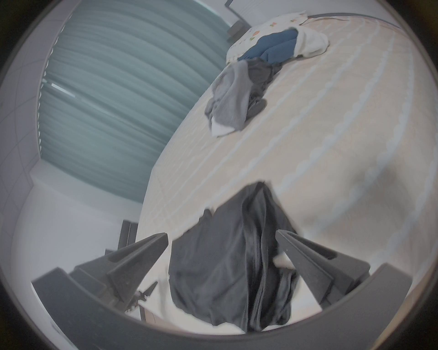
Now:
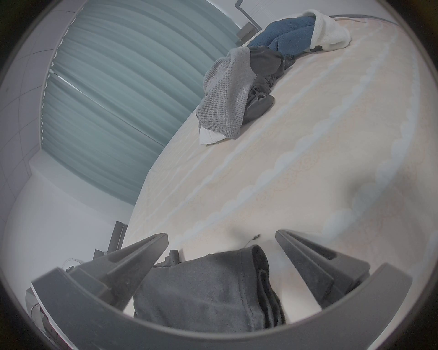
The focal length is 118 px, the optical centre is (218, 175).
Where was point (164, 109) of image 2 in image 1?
[163, 108]
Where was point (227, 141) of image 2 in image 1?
[235, 132]
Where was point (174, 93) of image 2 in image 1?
[172, 91]
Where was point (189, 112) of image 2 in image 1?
[188, 109]
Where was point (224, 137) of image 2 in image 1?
[233, 129]
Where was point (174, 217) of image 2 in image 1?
[199, 191]
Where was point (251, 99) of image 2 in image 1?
[250, 103]
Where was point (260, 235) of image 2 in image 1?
[264, 181]
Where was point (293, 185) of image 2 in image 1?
[279, 152]
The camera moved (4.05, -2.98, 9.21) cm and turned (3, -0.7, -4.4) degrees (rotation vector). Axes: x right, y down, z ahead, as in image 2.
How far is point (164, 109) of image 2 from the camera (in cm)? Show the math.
Match in image 1: (163, 108)
Lens distortion: too large to triangulate
Depth by eye ≈ 121.6 cm
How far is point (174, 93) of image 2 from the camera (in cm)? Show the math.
Match in image 1: (172, 91)
Lens distortion: too large to triangulate
Depth by eye ≈ 111.9 cm
